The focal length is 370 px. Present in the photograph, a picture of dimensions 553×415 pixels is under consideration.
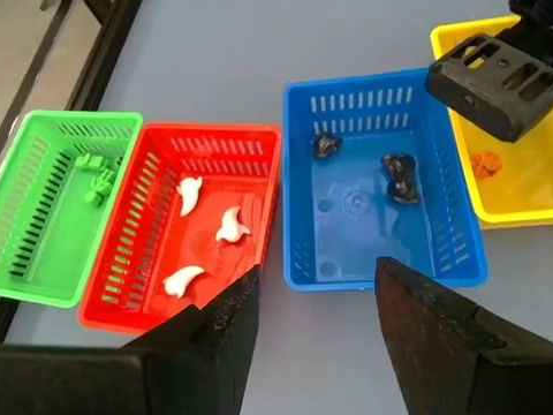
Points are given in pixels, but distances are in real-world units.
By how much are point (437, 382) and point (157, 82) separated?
1.250 ft

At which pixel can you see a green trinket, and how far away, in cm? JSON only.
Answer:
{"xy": [99, 180], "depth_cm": 32.8}

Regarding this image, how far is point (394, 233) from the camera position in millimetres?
275

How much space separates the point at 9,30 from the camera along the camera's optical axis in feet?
5.94

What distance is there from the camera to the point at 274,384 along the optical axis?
0.825 ft

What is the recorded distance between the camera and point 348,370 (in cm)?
24.7

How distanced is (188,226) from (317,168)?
11.6 centimetres

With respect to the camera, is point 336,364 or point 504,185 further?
point 504,185

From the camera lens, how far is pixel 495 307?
24.5 centimetres

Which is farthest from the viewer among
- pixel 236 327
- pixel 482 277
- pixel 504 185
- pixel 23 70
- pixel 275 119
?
pixel 23 70

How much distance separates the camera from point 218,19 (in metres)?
0.40

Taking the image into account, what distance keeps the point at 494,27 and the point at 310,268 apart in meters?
0.21

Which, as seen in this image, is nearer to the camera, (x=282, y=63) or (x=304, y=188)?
(x=304, y=188)

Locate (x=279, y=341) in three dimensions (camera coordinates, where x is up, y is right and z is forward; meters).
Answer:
(-0.095, 0.002, 0.262)

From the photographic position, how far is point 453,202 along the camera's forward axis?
0.765ft

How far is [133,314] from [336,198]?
17.6cm

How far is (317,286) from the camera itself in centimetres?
21.6

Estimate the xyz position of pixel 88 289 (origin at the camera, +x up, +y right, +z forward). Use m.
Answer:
(-0.054, -0.123, 0.241)
